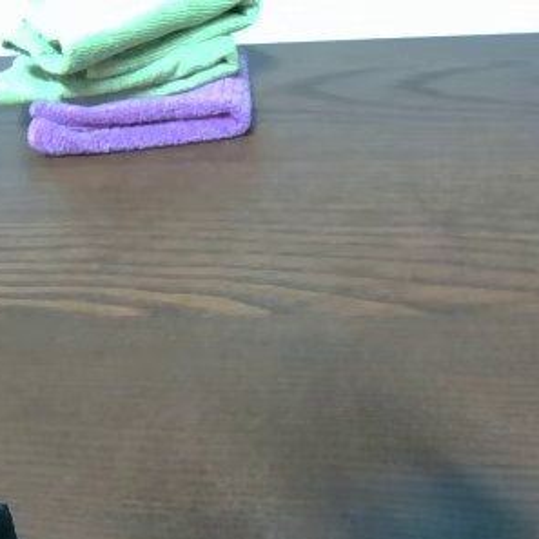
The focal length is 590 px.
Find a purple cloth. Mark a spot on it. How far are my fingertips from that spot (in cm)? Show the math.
Where the fingertips would meet: at (276, 536), depth ~ 9.5 cm
Purple cloth: at (202, 115), depth ~ 40.4 cm
Ahead = object depth - fingertip depth = 40.4 - 9.5 = 30.9 cm
Right of the fingertips ~ -5.4 cm
Down from the fingertips ~ -18.0 cm
Total distance = sqrt(ahead**2 + right**2 + down**2) = sqrt(30.9**2 + (-5.4)**2 + (-18.0)**2) = 36.2 cm
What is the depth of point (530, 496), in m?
0.21
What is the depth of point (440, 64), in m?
0.48
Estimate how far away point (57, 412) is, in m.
0.25
